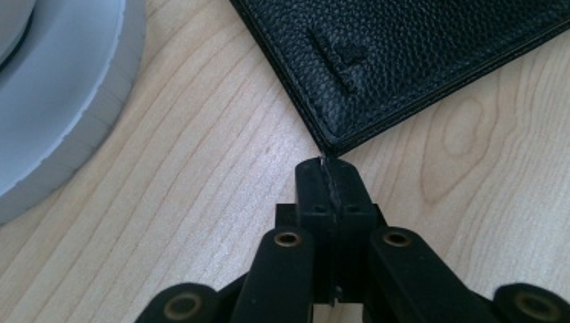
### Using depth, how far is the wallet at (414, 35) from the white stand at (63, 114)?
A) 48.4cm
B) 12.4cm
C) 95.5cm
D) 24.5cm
B)

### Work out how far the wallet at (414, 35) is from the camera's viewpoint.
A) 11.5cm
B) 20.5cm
A)

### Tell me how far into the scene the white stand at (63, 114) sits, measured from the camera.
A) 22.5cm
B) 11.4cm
B)

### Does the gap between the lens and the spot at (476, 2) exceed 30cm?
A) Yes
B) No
B)

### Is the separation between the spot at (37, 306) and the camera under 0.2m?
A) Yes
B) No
A)

